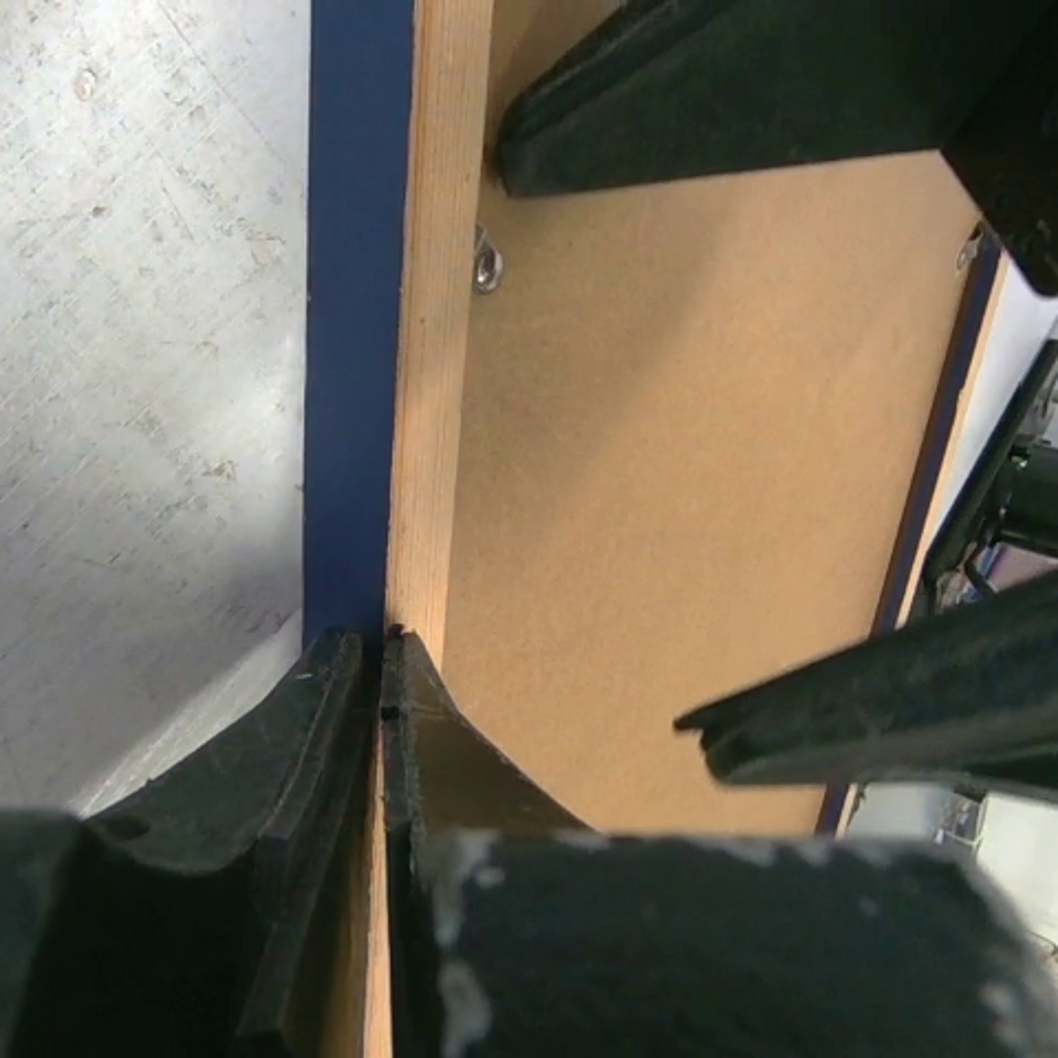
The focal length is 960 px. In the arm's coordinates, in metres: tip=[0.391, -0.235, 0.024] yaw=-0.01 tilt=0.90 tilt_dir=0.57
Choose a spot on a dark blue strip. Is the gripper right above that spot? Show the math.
Dark blue strip: at (349, 472)
Where the gripper would land: (311, 617)
Gap right in the image ≈ 0.001 m
Gap up in the image ≈ 0.027 m
Image right, in the arm's axes = (cos(yaw), sin(yaw)) = (cos(-0.01), sin(-0.01)) = (1.000, -0.010)
Image up, in the arm's axes = (-sin(yaw), cos(yaw)) = (0.010, 1.000)
Move = gap right × image right + gap up × image up = 0.001 × (1.000, -0.010) + 0.027 × (0.010, 1.000) = (0.001, 0.027) m
New position = tip + move = (0.391, -0.235) + (0.001, 0.027) = (0.392, -0.208) m
Length of the move = √(0.001² + 0.027²) = 0.027 m
Lined up (within 0.02 m)? 0.027 ≥ 0.02, so no
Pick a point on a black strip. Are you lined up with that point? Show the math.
Black strip: at (964, 340)
Where the gripper would land: (311, 617)
Gap right in the image ≈ 0.312 m
Gap up in the image ≈ -0.004 m
Image right, in the arm's axes = (cos(yaw), sin(yaw)) = (cos(-0.01), sin(-0.01)) = (1.000, -0.010)
Image up, in the arm's axes = (-sin(yaw), cos(yaw)) = (0.010, 1.000)
Move = gap right × image right + gap up × image up = 0.312 × (1.000, -0.010) + (-0.004) × (0.010, 1.000) = (0.312, -0.007) m
New position = tip + move = (0.391, -0.235) + (0.312, -0.007) = (0.703, -0.242) m
Length of the move = √(0.312² + (-0.007)²) = 0.312 m
Lined up (within 0.02 m)? 0.312 ≥ 0.02, so no
